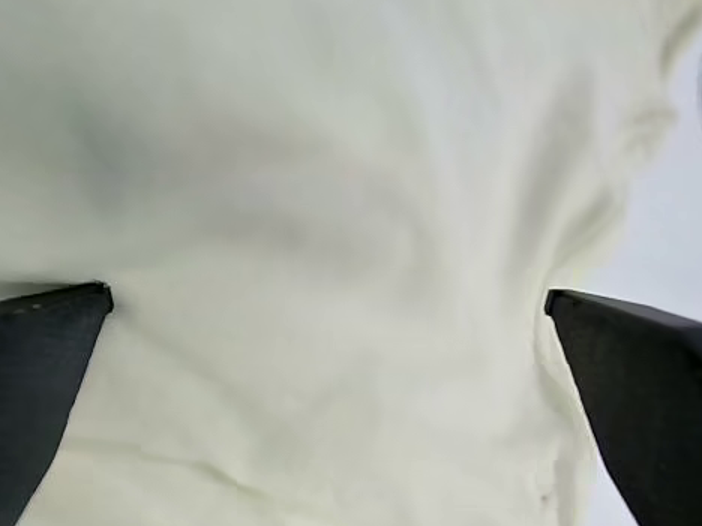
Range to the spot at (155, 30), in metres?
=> About 0.088 m.
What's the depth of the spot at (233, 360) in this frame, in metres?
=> Estimated at 0.109 m.
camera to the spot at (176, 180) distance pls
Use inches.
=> Depth: 3.8 in.
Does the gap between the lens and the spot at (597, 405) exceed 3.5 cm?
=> yes
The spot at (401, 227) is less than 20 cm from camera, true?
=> yes
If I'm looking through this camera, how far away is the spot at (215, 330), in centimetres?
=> Roughly 10.5 cm from the viewpoint.
